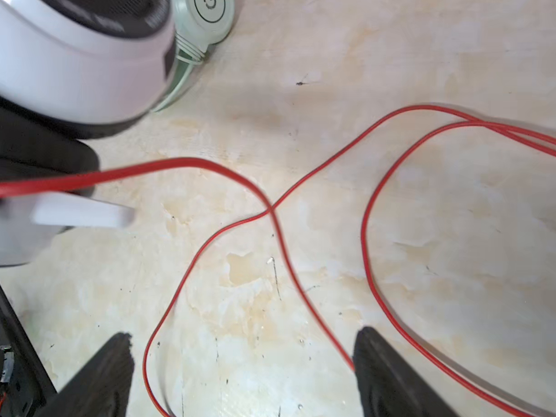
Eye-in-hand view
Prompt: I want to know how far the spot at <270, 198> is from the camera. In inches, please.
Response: 12 inches

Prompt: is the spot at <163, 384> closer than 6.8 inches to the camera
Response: No

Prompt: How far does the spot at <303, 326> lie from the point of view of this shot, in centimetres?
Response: 26 centimetres

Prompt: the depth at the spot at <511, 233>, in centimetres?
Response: 21 centimetres

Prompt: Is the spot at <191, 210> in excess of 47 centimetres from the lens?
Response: No

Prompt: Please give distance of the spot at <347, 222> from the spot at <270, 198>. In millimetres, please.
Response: 79 millimetres

